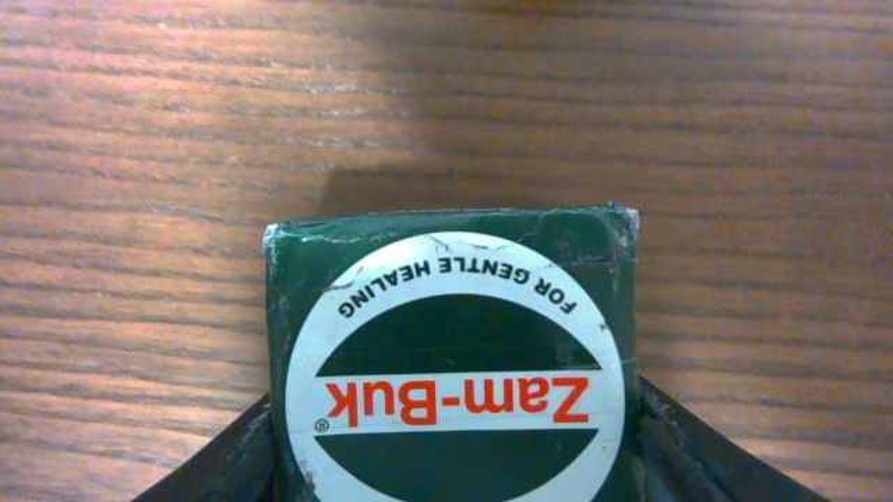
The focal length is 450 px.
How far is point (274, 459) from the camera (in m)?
0.07
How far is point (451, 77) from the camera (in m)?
0.11
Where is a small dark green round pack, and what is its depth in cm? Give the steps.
Location: (454, 388)
Edges: (271, 358), (634, 352)
Span in pixels = sqrt((634 - 271)**2 + (358 - 352)**2) = 363 px
Physical span ~ 5.8 cm
Distance from the camera = focal length * physical span / span in pixels = 450 * 5.8 / 363 = 7.2 cm
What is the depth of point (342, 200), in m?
0.10
